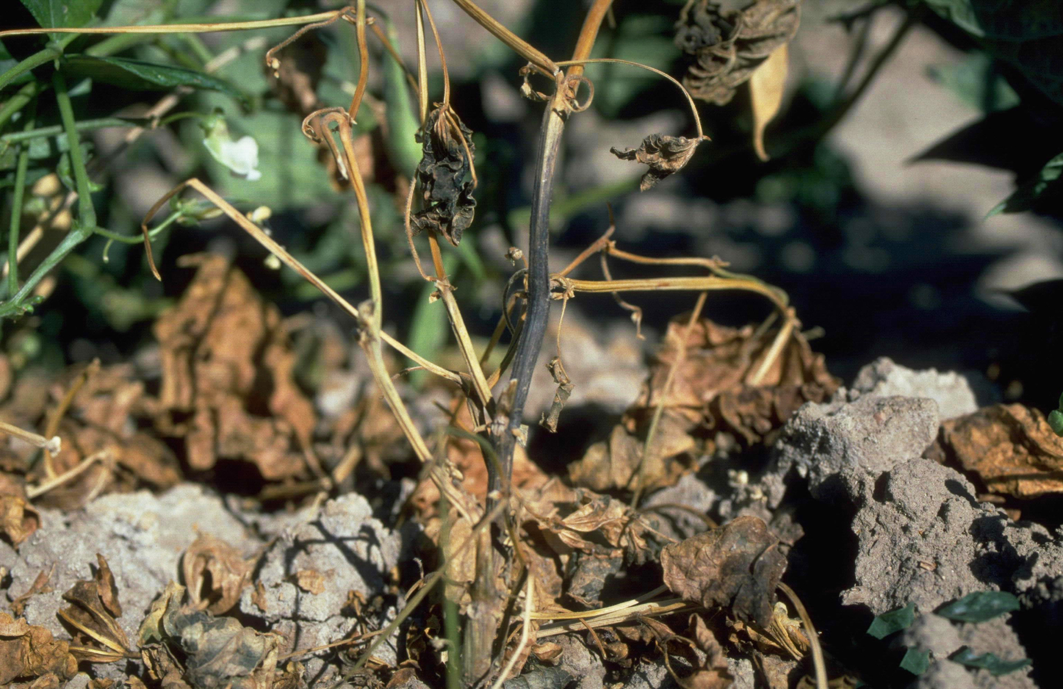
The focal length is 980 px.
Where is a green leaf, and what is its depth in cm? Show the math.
Pixel: (143, 75)
Opposite edges: (63, 65), (245, 97)
Size in the image = √((245 − 63)² + (97 − 65)²) = 185 px
True size ≈ 5.0 cm
Distance = focal length × true size ÷ size in the image = 980 × 5.0 ÷ 185 = 26.5 cm
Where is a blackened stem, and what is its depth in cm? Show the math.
Pixel: (536, 290)
Opposite edges: (488, 507), (561, 86)
Size in the image = √((561 − 488)² + (507 − 86)²) = 427 px
True size ≈ 9.0 cm
Distance = focal length × true size ÷ size in the image = 980 × 9.0 ÷ 427 = 20.7 cm
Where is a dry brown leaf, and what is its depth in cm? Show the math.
Pixel: (231, 376)
Opposite edges: (191, 257), (267, 479)
Size in the image = √((267 − 191)² + (479 − 257)²) = 235 px
True size ≈ 7.6 cm
Distance = focal length × true size ÷ size in the image = 980 × 7.6 ÷ 235 = 31.7 cm
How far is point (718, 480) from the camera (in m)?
0.27
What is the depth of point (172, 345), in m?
0.32
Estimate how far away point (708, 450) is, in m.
0.28
